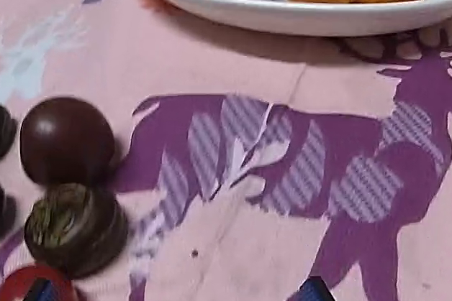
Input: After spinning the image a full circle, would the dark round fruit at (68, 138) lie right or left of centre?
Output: left
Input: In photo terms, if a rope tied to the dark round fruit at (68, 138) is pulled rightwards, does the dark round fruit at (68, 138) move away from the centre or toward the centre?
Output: toward the centre
